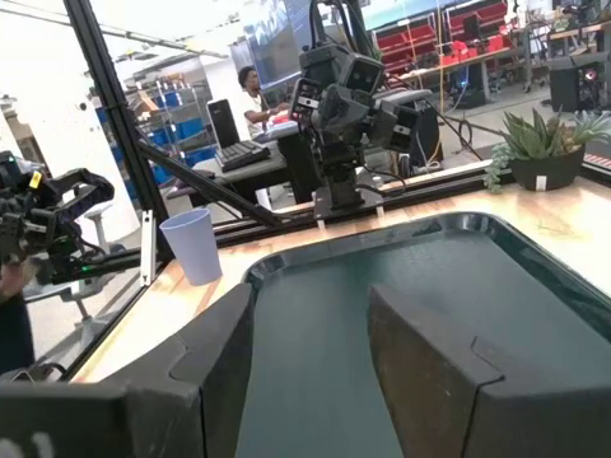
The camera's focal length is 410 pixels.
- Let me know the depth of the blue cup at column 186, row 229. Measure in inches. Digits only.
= 26.9
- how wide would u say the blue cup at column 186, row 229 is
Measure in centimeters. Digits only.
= 7.1
